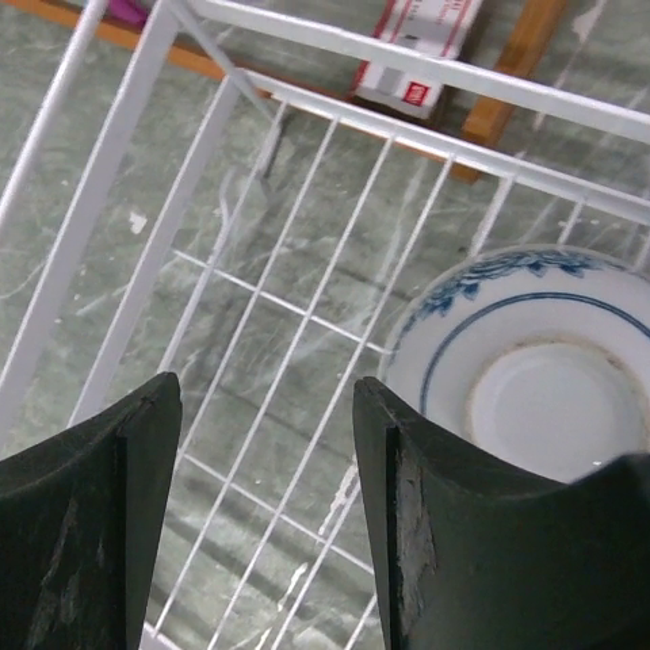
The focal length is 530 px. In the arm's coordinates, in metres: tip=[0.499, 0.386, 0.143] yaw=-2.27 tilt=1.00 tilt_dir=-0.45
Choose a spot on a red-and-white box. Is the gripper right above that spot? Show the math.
Red-and-white box: pixel (425, 27)
Spot straight below the gripper: (368, 373)
Error right in the picture: about 0.032 m
Error up in the picture: about 0.159 m
Picture right, in the arm's axes = (cos(yaw), sin(yaw)) = (cos(-2.27), sin(-2.27)) = (-0.644, -0.765)
Picture up, in the arm's axes = (-sin(yaw), cos(yaw)) = (0.765, -0.644)
Move = error right * picture right + error up * picture up = 0.032 * (-0.644, -0.765) + 0.159 * (0.765, -0.644) = (0.101, -0.127) m
Target = tip + move = (0.499, 0.386) + (0.101, -0.127) = (0.600, 0.259) m
Length of the move = sqrt(0.101^2 + (-0.127)^2) = 0.162 m
Lined up (within 0.02 m)? 0.162 >= 0.02, so no
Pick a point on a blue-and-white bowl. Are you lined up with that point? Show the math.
Blue-and-white bowl: pixel (547, 393)
Spot straight below the gripper: (368, 373)
Error right in the picture: about 0.074 m
Error up in the picture: about -0.004 m
Picture right, in the arm's axes = (cos(yaw), sin(yaw)) = (cos(-2.27), sin(-2.27)) = (-0.644, -0.765)
Picture up, in the arm's axes = (-sin(yaw), cos(yaw)) = (0.765, -0.644)
Move = error right * picture right + error up * picture up = 0.074 * (-0.644, -0.765) + (-0.004) * (0.765, -0.644) = (-0.051, -0.054) m
Target = tip + move = (0.499, 0.386) + (-0.051, -0.054) = (0.448, 0.332) m
Length of the move = sqrt((-0.051)^2 + (-0.054)^2) = 0.074 m
Lined up (within 0.02 m)? 0.074 >= 0.02, so no
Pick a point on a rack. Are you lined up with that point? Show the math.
Rack: pixel (100, 176)
Spot straight below the gripper: (368, 373)
Error right in the picture: about -0.081 m
Error up in the picture: about 0.074 m
Picture right, in the arm's axes = (cos(yaw), sin(yaw)) = (cos(-2.27), sin(-2.27)) = (-0.644, -0.765)
Picture up, in the arm's axes = (-sin(yaw), cos(yaw)) = (0.765, -0.644)
Move = error right * picture right + error up * picture up = -0.081 * (-0.644, -0.765) + 0.074 * (0.765, -0.644) = (0.109, 0.014) m
Target = tip + move = (0.499, 0.386) + (0.109, 0.014) = (0.608, 0.400) m
Length of the move = sqrt(0.109^2 + 0.014^2) = 0.110 m
Lined up (within 0.02 m)? 0.110 >= 0.02, so no
